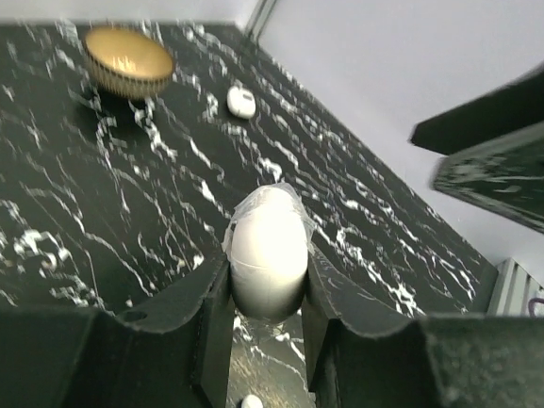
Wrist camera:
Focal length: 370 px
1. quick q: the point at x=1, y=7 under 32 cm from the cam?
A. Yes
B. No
B
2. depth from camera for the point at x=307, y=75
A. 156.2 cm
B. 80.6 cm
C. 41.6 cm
B
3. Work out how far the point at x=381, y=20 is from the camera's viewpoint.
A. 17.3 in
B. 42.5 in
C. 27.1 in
C
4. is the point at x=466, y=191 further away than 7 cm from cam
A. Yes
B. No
A
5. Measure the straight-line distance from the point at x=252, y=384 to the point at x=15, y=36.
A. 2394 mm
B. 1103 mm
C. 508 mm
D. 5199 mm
C
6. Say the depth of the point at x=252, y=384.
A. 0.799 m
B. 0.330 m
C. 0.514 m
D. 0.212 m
B
